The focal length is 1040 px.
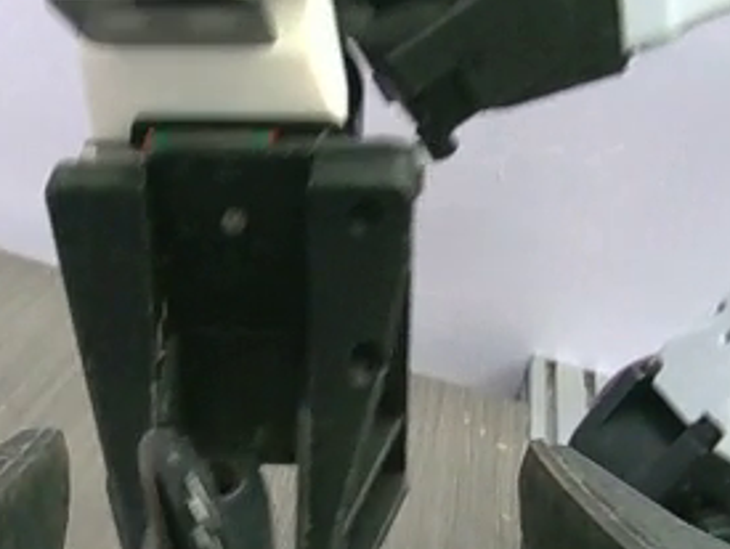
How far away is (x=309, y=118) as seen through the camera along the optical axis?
0.762 feet

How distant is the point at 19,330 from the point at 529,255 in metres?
0.362

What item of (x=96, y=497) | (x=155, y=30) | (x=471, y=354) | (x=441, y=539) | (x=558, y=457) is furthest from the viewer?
(x=471, y=354)

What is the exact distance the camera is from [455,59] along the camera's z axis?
298 millimetres

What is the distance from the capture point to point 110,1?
0.197m

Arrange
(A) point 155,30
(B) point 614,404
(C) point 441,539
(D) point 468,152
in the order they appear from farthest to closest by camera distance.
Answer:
1. (D) point 468,152
2. (C) point 441,539
3. (B) point 614,404
4. (A) point 155,30

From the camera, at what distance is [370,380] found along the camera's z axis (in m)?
0.229

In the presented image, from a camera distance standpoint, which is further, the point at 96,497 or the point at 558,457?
the point at 96,497

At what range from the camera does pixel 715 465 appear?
0.420 m

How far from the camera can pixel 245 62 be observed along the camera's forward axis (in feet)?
0.737

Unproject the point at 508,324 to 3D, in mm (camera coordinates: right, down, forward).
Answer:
(107, 39, 794)

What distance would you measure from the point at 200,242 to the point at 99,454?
1.192ft

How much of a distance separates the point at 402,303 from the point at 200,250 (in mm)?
49

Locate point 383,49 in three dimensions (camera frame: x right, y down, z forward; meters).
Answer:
(0.005, -0.062, 0.294)

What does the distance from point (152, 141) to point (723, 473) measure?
0.956 ft

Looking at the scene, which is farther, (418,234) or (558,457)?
(418,234)

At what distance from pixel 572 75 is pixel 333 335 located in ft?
0.425

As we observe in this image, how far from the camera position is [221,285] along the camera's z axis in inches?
9.74

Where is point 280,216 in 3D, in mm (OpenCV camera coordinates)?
(-19, -13, 236)

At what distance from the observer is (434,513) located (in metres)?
0.596

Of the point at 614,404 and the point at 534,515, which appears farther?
the point at 614,404

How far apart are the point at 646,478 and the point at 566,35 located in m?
0.207

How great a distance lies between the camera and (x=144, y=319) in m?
0.228
